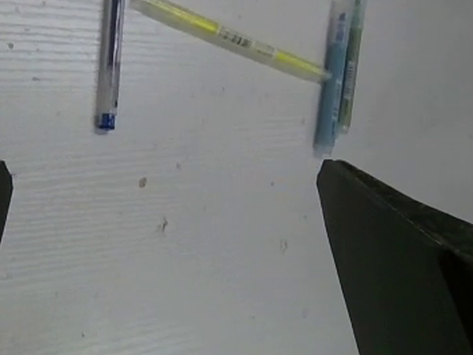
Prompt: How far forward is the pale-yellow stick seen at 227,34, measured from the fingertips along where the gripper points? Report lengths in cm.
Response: 16.2

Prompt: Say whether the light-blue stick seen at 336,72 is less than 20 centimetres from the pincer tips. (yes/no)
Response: no

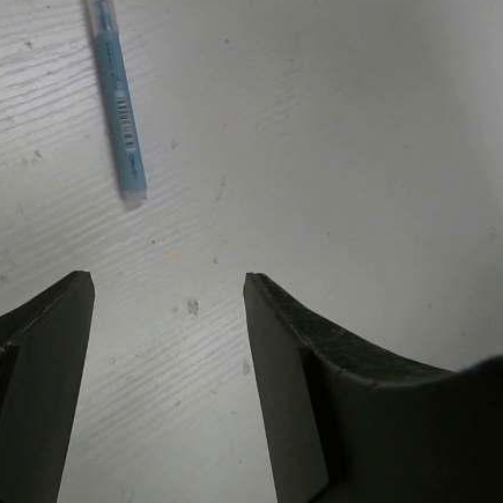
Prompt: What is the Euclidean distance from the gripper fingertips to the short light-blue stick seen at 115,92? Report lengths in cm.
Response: 11.0

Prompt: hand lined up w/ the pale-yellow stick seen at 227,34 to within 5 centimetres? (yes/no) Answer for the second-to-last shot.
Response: no

